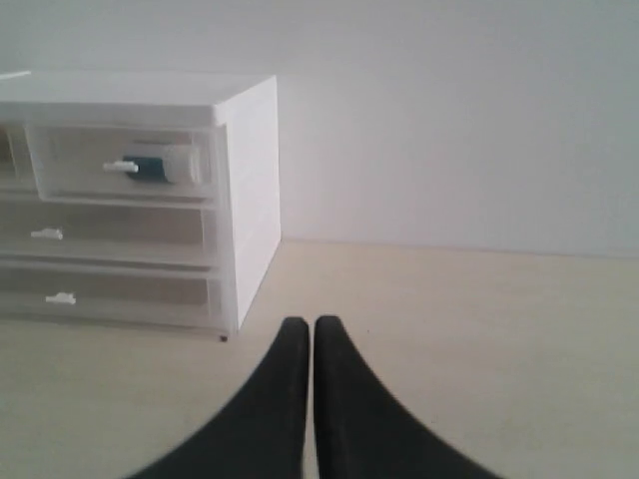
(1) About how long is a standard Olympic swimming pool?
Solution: A standard Olympic swimming pool is 50 meters long.
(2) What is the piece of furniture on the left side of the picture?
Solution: It is a white cabinet with see-through drawers.
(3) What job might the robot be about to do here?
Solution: Possibly opening a drawer
(4) At what distance from the camera does the teal bottle at x=160, y=164 appear in centimetres?
Solution: Around 43.1 cm
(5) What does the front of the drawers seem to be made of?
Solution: The drawer fronts seem to be made of clear plastic.
